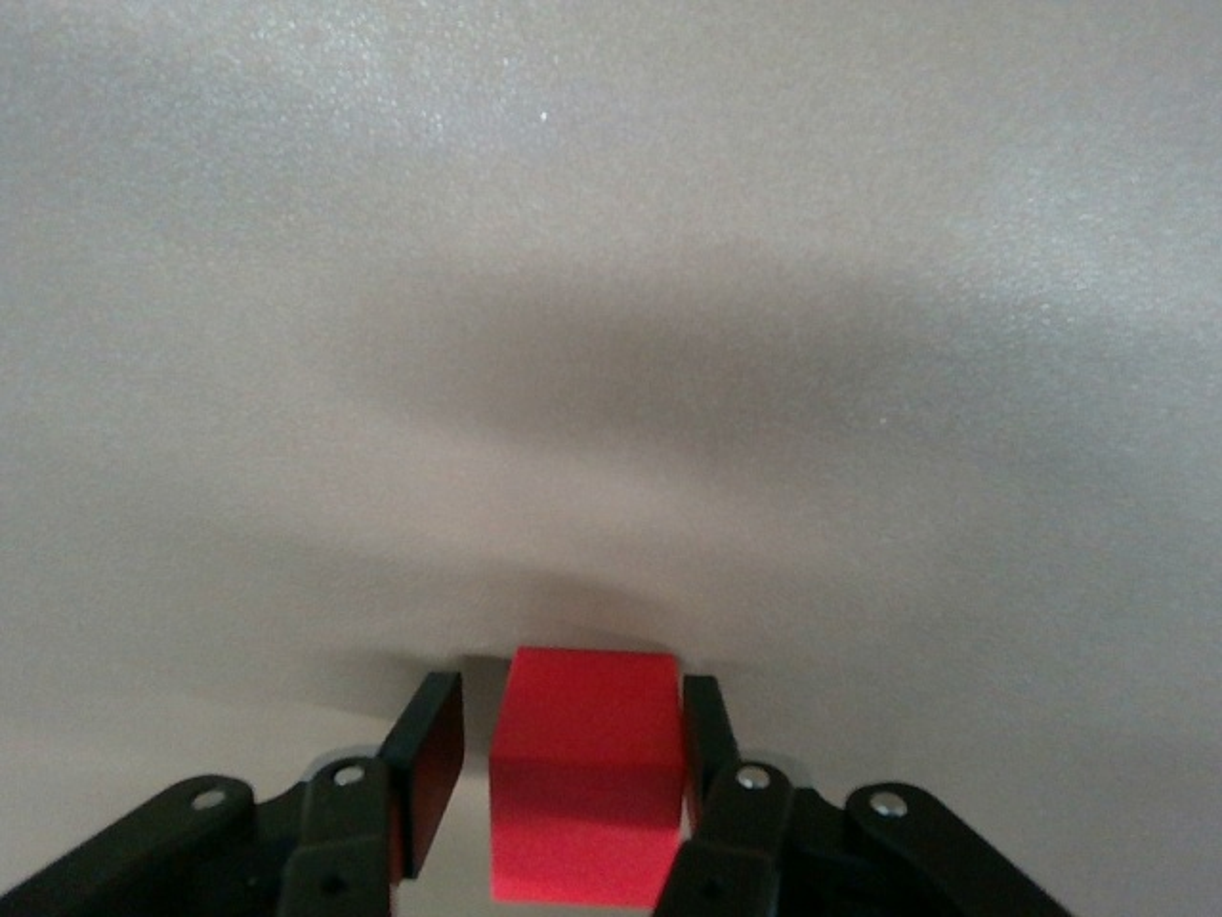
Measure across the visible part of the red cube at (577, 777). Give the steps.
Actual span ≈ 3.5 cm
Edges: (488, 773), (687, 782)
Span in the image = √((687 - 488)² + (782 - 773)²) = 199 px
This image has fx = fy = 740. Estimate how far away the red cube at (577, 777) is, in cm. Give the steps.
Distance from the camera = focal length · actual span / span in the image = 740 · 3.5 / 199 = 13.0 cm
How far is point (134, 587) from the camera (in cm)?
15.4
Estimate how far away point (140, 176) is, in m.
0.13
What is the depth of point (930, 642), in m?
0.16
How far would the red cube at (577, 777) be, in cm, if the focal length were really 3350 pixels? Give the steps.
Distance from the camera = focal length · actual span / span in the image = 3350 · 3.5 / 199 = 58.9 cm
